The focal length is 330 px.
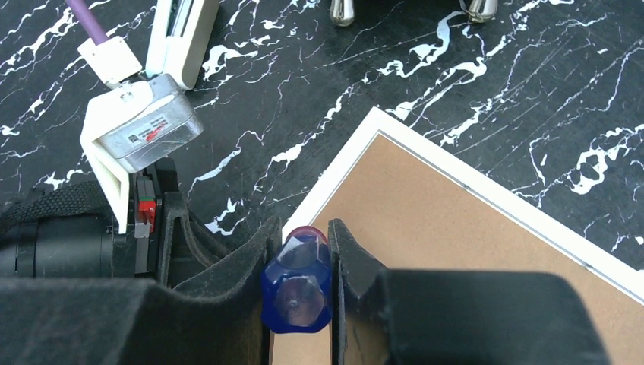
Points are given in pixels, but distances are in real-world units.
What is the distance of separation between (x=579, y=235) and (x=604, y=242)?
1.8 cm

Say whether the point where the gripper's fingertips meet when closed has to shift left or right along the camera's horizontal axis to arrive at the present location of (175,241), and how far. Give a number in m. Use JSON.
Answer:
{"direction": "left", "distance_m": 0.075}

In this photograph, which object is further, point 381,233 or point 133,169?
point 381,233

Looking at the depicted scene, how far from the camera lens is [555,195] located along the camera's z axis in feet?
0.875

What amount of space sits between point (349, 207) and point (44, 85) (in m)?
0.345

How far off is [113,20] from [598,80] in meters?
0.475

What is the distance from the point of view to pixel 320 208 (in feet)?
0.903

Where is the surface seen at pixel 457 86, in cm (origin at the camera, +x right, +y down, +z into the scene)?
(12.1, -8.9, 29.4)

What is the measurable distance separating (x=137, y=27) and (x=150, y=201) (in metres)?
0.267

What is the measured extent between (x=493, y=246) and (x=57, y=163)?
408 mm

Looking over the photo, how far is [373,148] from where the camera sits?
10.96 inches

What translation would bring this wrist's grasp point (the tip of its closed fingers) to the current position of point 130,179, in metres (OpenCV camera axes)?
(-0.086, -0.021, 0.011)

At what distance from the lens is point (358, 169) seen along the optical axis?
27.8 centimetres

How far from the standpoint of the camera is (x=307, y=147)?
29.7cm

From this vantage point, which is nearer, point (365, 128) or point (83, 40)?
point (365, 128)

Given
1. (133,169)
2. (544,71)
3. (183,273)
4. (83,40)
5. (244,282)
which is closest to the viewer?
(244,282)

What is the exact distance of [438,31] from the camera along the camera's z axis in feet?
1.004

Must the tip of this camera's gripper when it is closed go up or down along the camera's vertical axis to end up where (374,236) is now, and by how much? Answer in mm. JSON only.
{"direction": "down", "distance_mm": 24}

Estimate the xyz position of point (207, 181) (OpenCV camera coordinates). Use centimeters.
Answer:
(-10.5, -0.4, 30.2)

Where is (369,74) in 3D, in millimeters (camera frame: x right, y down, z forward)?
(43, -103, 305)

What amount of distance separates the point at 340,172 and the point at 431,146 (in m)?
0.079

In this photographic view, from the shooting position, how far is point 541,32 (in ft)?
0.969

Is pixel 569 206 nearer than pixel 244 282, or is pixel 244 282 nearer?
pixel 244 282

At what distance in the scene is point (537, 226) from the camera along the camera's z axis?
0.256m

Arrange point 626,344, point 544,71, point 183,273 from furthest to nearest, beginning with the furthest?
point 544,71, point 626,344, point 183,273

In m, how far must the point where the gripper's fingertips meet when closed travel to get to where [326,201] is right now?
0.129

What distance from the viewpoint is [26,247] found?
0.157 meters
